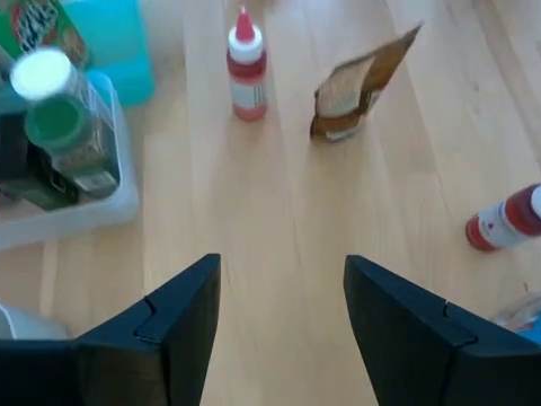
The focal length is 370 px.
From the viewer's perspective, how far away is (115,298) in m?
0.310

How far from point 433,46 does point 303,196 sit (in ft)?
0.749

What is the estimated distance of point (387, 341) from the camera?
0.081 m

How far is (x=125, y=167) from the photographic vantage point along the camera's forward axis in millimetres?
298

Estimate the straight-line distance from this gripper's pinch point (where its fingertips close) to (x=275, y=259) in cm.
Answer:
21.7

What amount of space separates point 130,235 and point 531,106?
16.39 inches

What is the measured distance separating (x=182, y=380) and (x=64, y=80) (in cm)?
26.3

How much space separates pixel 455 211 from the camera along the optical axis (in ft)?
1.125

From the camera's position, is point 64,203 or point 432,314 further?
point 64,203

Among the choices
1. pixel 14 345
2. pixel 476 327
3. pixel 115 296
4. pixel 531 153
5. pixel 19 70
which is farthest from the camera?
pixel 531 153

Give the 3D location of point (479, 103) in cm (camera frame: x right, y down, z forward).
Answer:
(21.2, -10.1, 38.3)

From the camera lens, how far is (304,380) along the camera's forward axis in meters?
0.292

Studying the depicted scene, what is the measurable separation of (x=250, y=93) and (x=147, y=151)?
0.392ft

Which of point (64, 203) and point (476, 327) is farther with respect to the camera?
point (64, 203)

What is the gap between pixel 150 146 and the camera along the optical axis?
1.187 feet

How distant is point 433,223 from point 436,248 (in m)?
0.023

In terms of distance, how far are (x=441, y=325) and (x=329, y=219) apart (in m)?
0.274

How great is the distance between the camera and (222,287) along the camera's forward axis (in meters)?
0.316

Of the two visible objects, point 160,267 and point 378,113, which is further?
point 378,113

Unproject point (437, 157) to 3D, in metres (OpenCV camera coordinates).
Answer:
(0.161, -0.044, 0.361)

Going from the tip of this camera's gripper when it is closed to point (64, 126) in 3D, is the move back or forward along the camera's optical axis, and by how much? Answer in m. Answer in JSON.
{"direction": "forward", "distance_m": 0.136}

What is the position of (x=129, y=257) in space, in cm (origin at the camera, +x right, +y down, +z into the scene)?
(-12.8, 5.0, 32.2)

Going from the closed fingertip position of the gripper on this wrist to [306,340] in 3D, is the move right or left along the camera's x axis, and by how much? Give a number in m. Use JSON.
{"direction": "right", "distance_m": 0.026}

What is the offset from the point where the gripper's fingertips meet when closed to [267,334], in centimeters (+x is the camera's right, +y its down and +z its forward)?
(-0.6, 8.9, 19.3)

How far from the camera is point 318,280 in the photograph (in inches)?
12.56

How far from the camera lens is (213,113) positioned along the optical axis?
0.376 metres

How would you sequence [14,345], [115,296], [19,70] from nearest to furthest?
1. [14,345]
2. [19,70]
3. [115,296]
